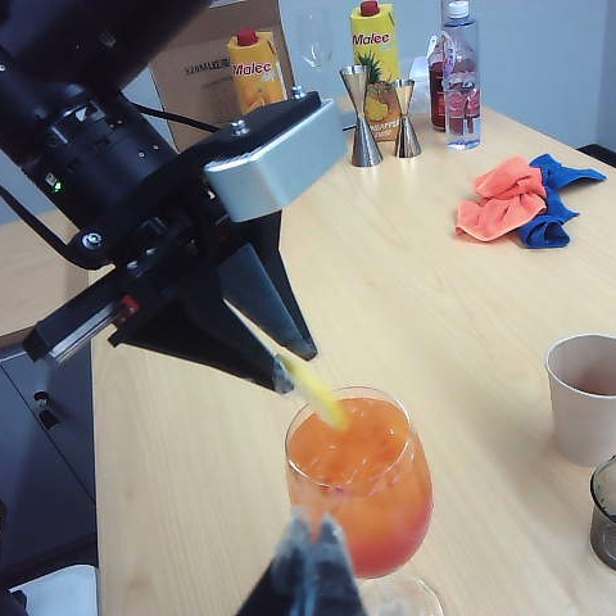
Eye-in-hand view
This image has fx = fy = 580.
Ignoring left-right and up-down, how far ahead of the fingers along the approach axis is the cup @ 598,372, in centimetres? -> 33.2 centimetres or so.
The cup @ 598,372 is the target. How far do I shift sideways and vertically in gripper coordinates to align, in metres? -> You'd move 0.194 metres right and 0.223 metres down.
